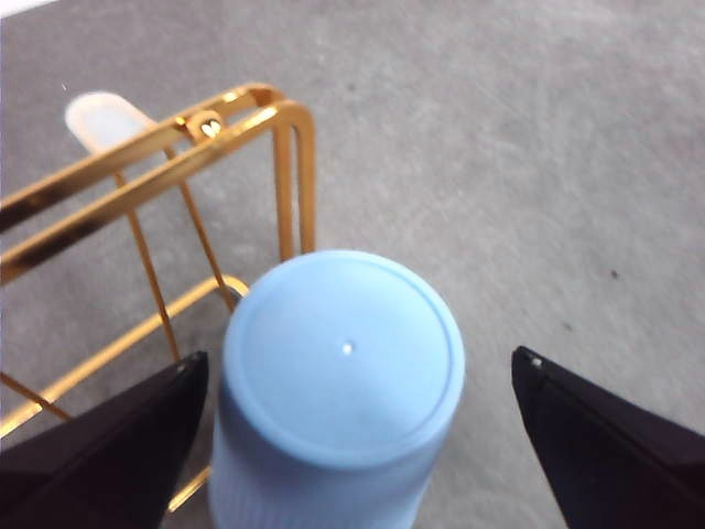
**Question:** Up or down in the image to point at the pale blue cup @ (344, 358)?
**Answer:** up

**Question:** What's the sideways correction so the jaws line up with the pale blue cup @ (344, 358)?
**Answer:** 4 mm left

